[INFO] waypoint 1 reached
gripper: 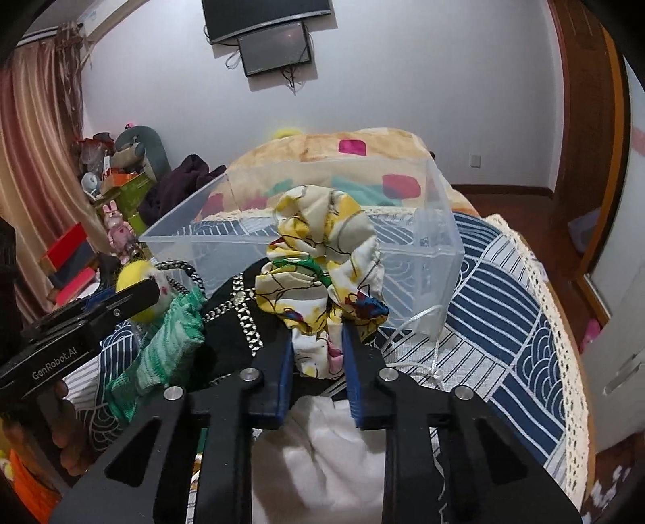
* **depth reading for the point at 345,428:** 3.6 inches
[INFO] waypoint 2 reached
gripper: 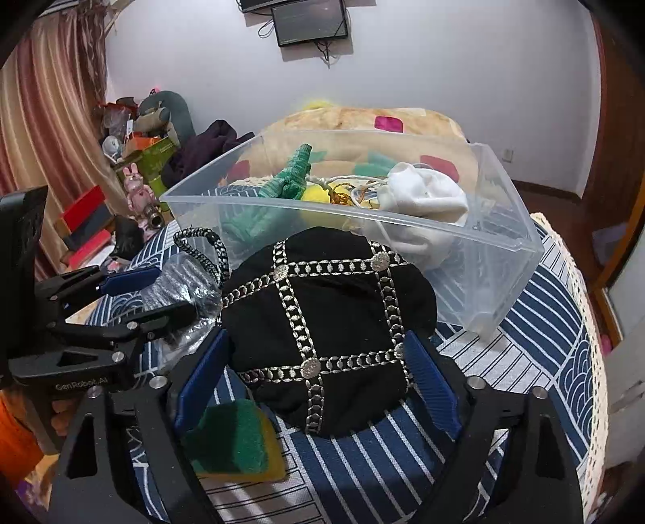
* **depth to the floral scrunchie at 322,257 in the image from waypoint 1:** 4.5 inches
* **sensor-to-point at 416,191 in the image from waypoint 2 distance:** 5.4 inches
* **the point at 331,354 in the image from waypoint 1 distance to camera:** 4.1 inches
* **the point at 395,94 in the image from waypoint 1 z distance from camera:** 46.0 inches
